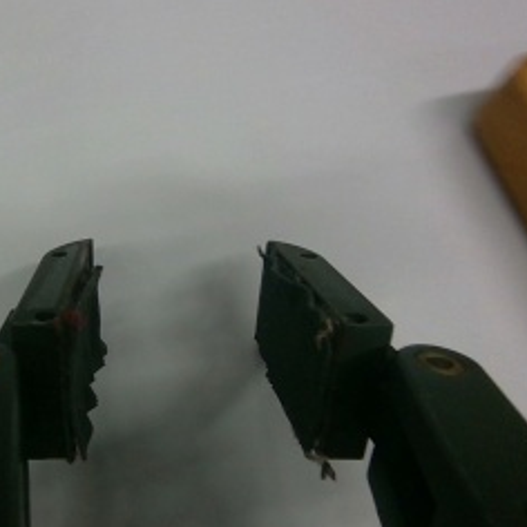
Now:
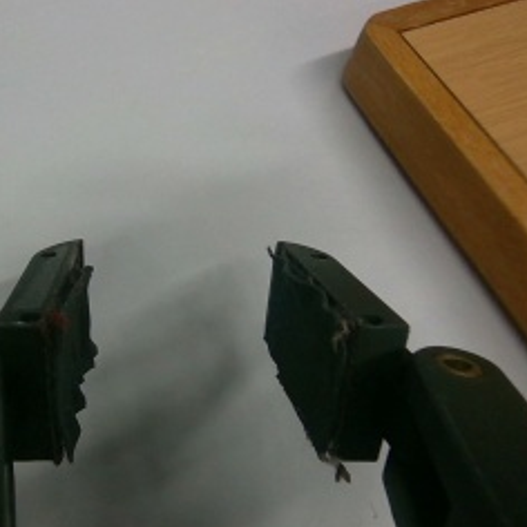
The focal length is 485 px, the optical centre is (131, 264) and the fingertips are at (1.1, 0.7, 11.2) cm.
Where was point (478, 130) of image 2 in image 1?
out of view
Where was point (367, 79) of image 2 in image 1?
[505, 125]
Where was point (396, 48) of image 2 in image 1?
out of view
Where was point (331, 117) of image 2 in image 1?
[451, 160]
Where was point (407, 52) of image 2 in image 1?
out of view
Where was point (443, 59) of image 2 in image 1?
out of view
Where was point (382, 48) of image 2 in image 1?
out of view
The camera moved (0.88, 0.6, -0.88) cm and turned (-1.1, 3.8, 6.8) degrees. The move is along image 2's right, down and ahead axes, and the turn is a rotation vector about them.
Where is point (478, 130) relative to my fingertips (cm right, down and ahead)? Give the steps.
Same point in image 1: out of view, so can't triangulate
Depth by eye ≈ 11.9 cm
Right of the camera = (x - centre x) × depth / focal length = (478 - 131) × 11.9 / 485 = 8.5 cm
Down from the camera = (y - centre y) × depth / focal length = (130 - 264) × 11.9 / 485 = -3.3 cm
Offset = (right, down, depth) - fingertips = (8.5, -3.3, 11.9) - (1.1, 0.7, 11.2) = (7.4, -4.0, 0.7) cm
Would closing now pinch that exact spot? no
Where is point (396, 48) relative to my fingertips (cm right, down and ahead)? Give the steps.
Same point in image 1: out of view, so can't triangulate
Depth by eye ≈ 13.1 cm
Right of the camera = (x - centre x) × depth / focal length = (396 - 131) × 13.1 / 485 = 7.2 cm
Down from the camera = (y - centre y) × depth / focal length = (48 - 264) × 13.1 / 485 = -5.8 cm
Offset = (right, down, depth) - fingertips = (7.2, -5.8, 13.1) - (1.1, 0.7, 11.2) = (6.1, -6.5, 1.9) cm
Would closing now pinch that exact spot? no
